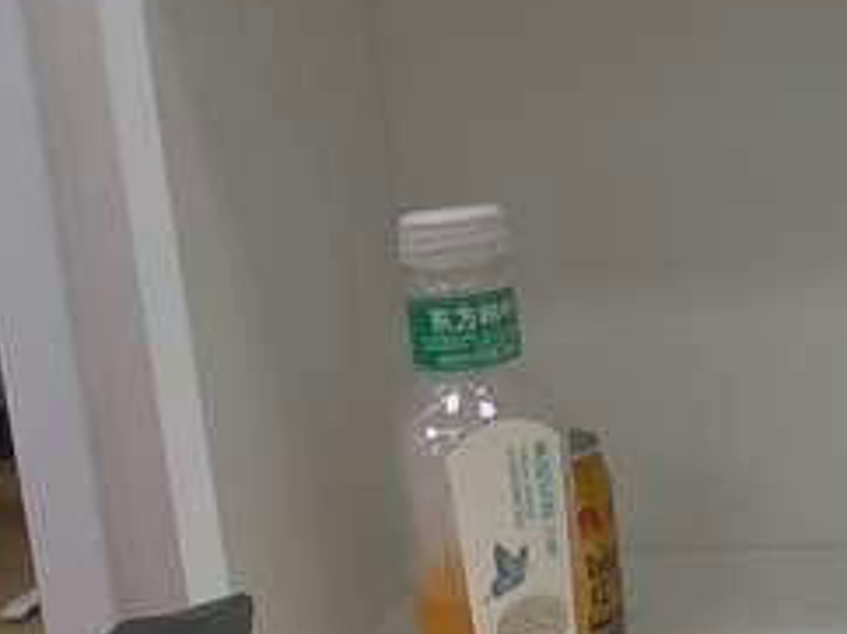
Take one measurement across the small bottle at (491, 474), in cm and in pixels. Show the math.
True size ≈ 5.9 cm
Edges: (408, 482), (569, 467)
Size in the image = √((569 − 408)² + (482 − 467)²) = 162 px
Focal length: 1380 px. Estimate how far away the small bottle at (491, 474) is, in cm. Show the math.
Distance = focal length × true size / size in the image = 1380 × 5.9 / 162 = 50.3 cm
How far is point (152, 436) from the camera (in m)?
0.81
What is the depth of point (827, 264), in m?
0.68
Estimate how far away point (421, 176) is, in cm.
72.6
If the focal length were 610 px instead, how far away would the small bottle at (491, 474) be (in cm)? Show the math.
Distance = focal length × true size / size in the image = 610 × 5.9 / 162 = 22.2 cm
